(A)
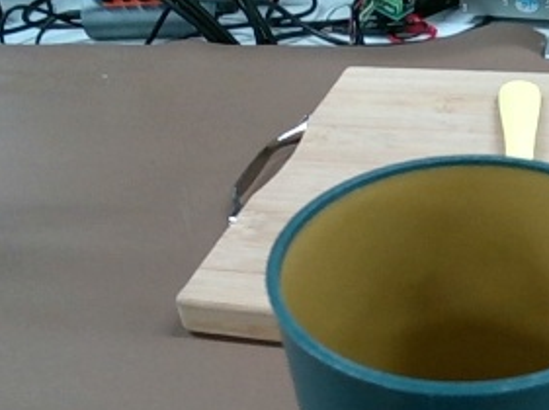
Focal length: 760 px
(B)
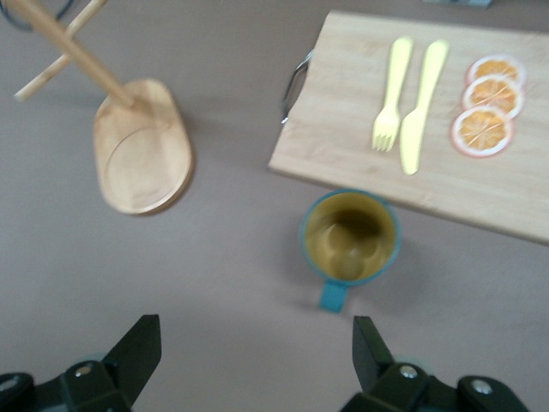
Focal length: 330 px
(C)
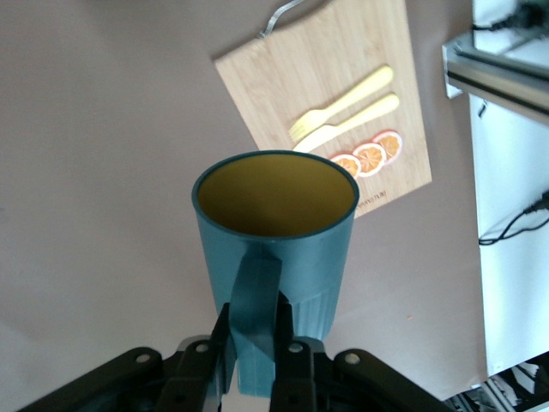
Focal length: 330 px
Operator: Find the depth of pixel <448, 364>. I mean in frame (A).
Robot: Pixel <448, 364> sits about 209 mm away.
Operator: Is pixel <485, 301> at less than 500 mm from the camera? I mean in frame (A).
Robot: yes
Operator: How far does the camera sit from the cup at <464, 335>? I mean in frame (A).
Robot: It's 204 mm away.
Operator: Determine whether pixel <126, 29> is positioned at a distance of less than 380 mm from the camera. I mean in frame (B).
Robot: no
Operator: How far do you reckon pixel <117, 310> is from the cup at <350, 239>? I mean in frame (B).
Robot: My estimate is 296 mm.
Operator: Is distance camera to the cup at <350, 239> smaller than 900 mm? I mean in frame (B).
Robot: yes
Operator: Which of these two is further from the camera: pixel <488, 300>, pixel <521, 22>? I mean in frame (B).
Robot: Pixel <521, 22>, by depth.
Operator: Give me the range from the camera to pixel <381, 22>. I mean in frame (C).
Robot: It's 403 mm away.
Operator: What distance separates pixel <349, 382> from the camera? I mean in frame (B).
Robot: Estimated at 332 mm.
